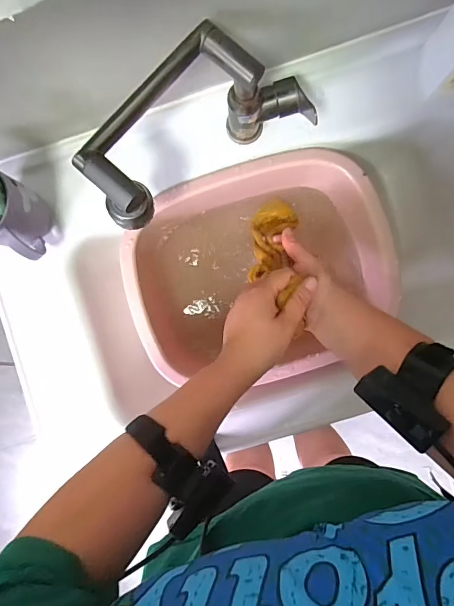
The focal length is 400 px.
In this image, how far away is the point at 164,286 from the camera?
0.62m

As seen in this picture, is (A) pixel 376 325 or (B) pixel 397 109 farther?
(B) pixel 397 109

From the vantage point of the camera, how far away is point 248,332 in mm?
407

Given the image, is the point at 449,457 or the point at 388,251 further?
the point at 388,251

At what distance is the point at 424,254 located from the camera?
627 millimetres

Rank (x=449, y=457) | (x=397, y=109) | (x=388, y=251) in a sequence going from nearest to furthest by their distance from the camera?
(x=449, y=457) → (x=388, y=251) → (x=397, y=109)

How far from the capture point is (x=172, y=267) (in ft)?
2.07

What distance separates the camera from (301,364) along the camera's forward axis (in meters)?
0.53

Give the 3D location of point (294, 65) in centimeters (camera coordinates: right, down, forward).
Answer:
(8.5, -30.0, 50.1)

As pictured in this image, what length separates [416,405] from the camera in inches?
12.45

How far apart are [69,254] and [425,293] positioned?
55.3 cm

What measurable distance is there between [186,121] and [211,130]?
0.118 feet

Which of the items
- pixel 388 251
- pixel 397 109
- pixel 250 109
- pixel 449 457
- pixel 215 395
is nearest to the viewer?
pixel 449 457

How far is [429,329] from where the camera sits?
0.65 meters

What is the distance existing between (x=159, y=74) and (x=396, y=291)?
38.2 cm

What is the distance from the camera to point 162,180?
1.788ft

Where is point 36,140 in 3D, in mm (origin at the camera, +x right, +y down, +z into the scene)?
(-254, -217, 529)

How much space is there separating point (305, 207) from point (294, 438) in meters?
0.70

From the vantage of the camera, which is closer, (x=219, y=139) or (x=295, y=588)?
(x=295, y=588)

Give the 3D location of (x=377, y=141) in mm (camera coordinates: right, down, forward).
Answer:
(235, -252, 619)

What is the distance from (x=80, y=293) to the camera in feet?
1.84

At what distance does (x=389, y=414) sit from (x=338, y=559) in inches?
5.60
